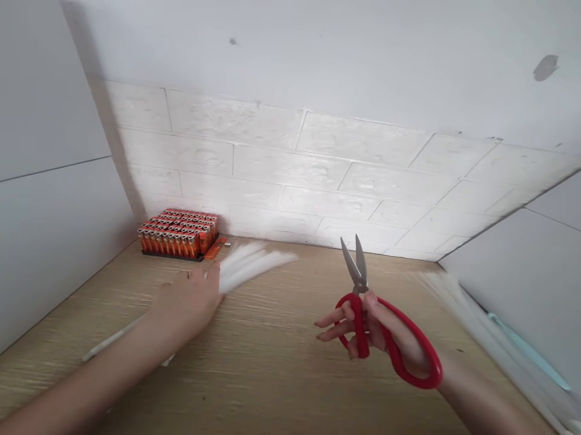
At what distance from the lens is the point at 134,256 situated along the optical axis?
349 millimetres

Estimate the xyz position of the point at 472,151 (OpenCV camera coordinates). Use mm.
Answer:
(292, -141, 334)

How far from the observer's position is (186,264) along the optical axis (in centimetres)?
35.0

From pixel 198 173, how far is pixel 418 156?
0.39 metres

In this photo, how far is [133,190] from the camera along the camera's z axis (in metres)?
0.38

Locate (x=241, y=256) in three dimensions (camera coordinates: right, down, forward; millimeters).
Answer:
(-101, 106, 376)

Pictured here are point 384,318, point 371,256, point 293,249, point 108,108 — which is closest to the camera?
point 384,318

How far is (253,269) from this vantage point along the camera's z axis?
362 mm

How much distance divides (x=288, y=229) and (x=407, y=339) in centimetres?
30.9

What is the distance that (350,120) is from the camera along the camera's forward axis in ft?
0.96

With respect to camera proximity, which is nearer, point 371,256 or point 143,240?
point 143,240

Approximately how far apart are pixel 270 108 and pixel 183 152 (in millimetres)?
172

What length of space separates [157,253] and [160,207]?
0.447 ft

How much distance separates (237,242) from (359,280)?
0.28 m

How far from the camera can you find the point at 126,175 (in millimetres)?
349

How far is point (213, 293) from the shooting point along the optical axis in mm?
239

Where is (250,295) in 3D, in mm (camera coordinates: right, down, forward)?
(-70, 177, 322)

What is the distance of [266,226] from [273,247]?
0.216 ft

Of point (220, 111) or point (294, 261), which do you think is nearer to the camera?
point (220, 111)

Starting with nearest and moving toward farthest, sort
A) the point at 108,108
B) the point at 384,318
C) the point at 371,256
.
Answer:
1. the point at 384,318
2. the point at 108,108
3. the point at 371,256

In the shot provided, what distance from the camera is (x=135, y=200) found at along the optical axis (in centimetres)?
39.6

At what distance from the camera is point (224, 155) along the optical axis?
0.32 m
